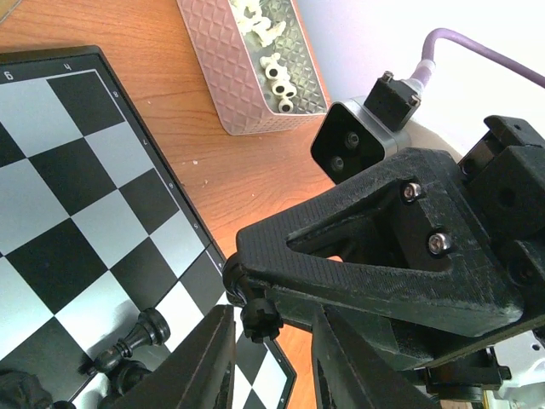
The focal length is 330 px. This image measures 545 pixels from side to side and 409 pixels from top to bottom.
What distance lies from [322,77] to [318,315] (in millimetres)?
676

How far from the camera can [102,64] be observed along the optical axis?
195mm

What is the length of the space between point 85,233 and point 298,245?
108 mm

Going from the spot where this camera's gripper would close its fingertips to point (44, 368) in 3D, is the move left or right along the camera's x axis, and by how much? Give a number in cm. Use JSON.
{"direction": "left", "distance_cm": 9.2}

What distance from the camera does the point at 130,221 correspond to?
7.23 inches

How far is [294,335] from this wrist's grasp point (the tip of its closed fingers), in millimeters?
243

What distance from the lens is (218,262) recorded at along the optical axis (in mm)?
235

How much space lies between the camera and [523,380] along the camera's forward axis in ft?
1.087

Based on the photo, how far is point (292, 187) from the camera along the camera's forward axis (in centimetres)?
39.9

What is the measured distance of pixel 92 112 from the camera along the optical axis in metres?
0.181

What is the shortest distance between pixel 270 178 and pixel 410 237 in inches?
9.92

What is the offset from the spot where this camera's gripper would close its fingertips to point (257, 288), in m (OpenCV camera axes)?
(-0.005, -0.010, 0.006)

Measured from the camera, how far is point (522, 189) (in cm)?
10.1

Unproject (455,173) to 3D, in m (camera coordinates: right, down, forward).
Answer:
(0.068, -0.012, 0.122)

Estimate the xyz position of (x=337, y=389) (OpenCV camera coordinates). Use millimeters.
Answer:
(13, 36, 64)

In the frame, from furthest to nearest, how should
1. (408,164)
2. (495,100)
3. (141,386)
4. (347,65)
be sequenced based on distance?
(347,65)
(495,100)
(408,164)
(141,386)

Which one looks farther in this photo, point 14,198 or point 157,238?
point 157,238

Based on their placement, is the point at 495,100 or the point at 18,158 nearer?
the point at 18,158

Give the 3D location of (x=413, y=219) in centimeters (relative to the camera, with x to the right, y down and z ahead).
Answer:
(5.0, 0.5, 11.4)

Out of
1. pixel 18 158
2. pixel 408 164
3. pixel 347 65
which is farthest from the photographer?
pixel 347 65

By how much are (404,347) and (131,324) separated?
0.129 meters

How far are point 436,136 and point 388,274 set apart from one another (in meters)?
0.091

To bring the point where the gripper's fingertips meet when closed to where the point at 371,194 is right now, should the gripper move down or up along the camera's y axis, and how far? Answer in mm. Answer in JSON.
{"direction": "up", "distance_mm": 39}

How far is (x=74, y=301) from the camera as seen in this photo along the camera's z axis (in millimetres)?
148

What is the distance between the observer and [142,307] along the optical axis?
17.6 cm

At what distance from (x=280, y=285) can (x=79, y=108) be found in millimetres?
149
